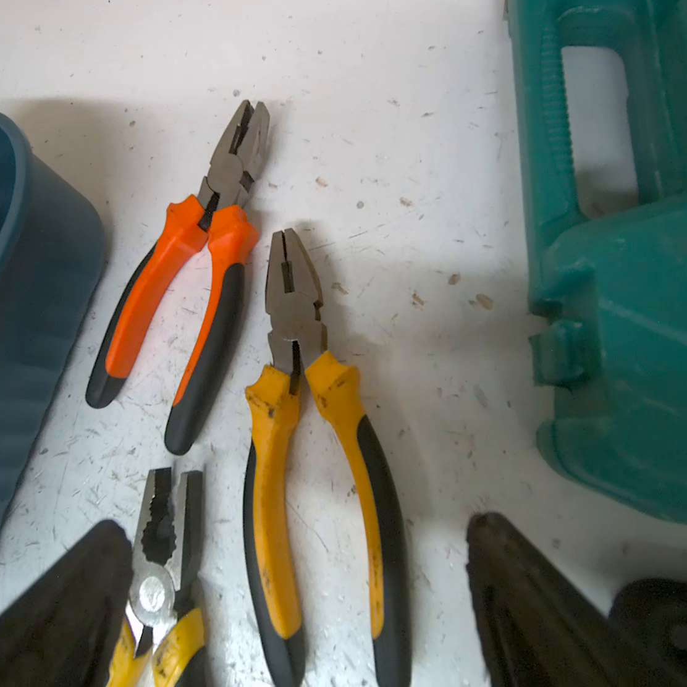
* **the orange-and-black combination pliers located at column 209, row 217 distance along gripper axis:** 146mm
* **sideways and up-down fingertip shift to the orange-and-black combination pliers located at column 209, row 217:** left: 42mm; up: 33mm
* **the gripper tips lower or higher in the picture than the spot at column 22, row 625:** higher
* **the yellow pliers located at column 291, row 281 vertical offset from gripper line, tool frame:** up: 16mm
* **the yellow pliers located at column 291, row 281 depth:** 183mm
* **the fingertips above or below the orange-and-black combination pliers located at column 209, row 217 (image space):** below
